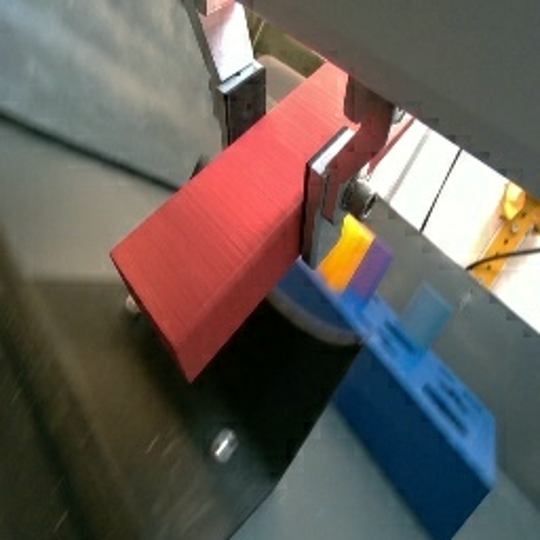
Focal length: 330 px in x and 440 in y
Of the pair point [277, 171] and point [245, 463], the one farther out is point [245, 463].
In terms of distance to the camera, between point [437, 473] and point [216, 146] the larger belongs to point [216, 146].
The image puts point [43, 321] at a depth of 13.6 centimeters.
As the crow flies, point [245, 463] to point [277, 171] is 10.0 centimeters.
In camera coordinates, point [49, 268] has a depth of 17.0 centimeters.
